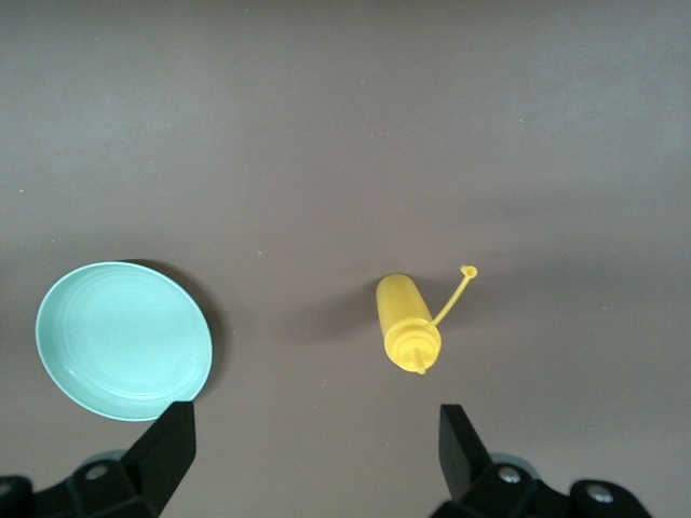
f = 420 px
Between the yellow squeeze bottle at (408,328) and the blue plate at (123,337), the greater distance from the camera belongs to the blue plate.
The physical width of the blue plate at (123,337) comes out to twenty centimetres.
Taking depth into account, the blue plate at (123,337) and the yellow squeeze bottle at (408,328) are thirty-five centimetres apart.
